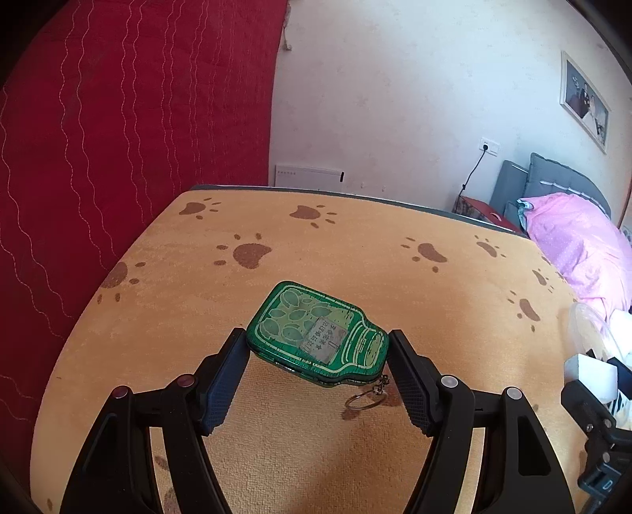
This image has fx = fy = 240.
What depth does the camera see point column 274, row 456 at? Roughly 4.3 in
what depth is point column 301, row 279 at Roughly 9.0 in
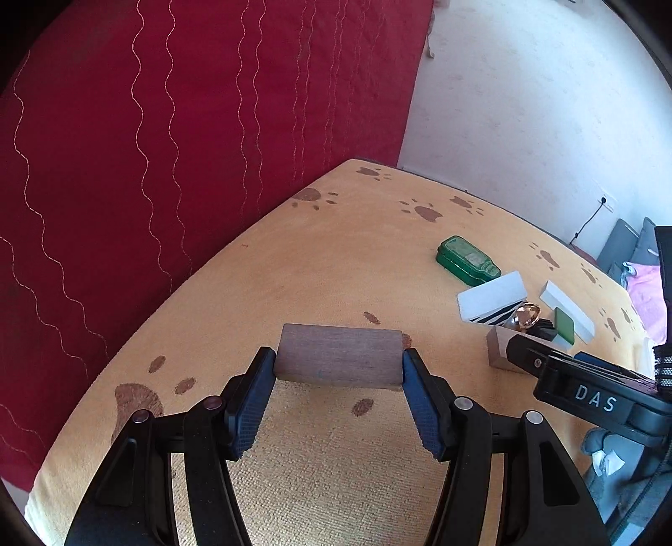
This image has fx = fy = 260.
What depth does the camera see point column 282, row 152 at? Roughly 10.3 in
what depth is point column 397, row 122 at Roughly 36.3 in
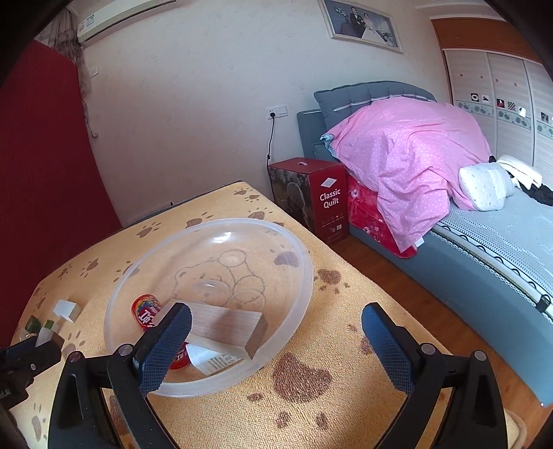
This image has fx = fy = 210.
What depth does the camera see point column 124, row 253 at? Roughly 13.3 in
what depth is point column 355, row 325 at Roughly 6.3 in
